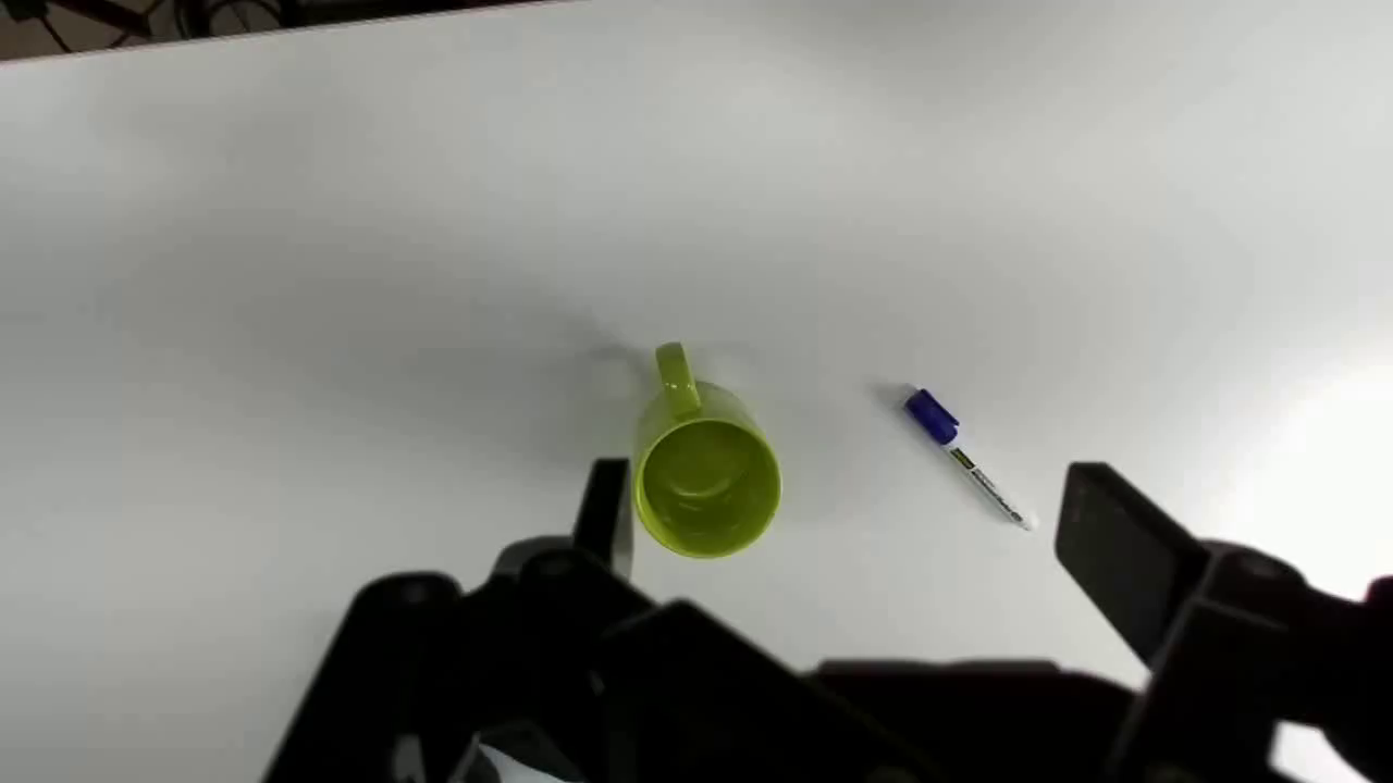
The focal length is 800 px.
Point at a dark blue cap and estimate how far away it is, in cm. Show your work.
Pixel: (931, 414)
Endpoints: (911, 396), (953, 437)
Span in pixels = sqrt((953 - 911)^2 + (437 - 396)^2) = 59 px
Physical span: about 4.0 cm
Distance = focal length * physical span / span in pixels = 800 * 4.0 / 59 = 54.2 cm
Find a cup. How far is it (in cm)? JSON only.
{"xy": [703, 455], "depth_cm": 53.7}
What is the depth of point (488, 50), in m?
0.477
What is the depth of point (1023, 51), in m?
0.502
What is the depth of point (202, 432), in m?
0.516
